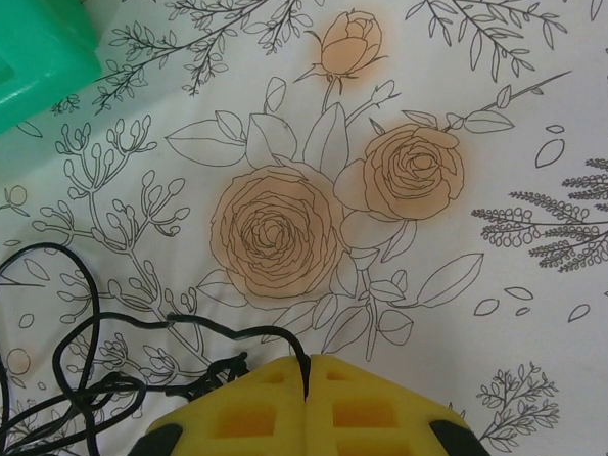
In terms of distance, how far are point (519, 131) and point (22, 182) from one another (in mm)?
152

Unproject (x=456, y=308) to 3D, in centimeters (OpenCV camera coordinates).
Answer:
(3.9, 2.1, 10.4)

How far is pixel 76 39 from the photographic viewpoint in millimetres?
99

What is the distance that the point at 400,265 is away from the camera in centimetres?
10.7

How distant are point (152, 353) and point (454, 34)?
0.125 m

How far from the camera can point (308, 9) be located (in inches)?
4.44

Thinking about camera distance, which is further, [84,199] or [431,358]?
[84,199]

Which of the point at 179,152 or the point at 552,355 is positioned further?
the point at 179,152

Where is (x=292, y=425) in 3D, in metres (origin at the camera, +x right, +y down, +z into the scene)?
(-0.002, 0.031, 0.063)

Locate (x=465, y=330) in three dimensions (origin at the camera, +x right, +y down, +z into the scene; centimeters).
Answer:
(4.2, 2.6, 10.3)

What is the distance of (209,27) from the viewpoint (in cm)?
11.8

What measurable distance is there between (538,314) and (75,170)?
14.1 cm

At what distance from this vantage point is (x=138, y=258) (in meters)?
0.121

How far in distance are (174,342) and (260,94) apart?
77 mm

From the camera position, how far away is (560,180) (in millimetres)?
100

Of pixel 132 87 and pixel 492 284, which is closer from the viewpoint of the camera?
pixel 492 284

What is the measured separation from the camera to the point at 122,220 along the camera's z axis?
12.3 cm

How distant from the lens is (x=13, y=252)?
130mm

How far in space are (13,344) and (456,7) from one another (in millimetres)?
169

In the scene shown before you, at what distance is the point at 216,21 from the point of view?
118 millimetres

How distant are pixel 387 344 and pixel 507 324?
3.0 centimetres
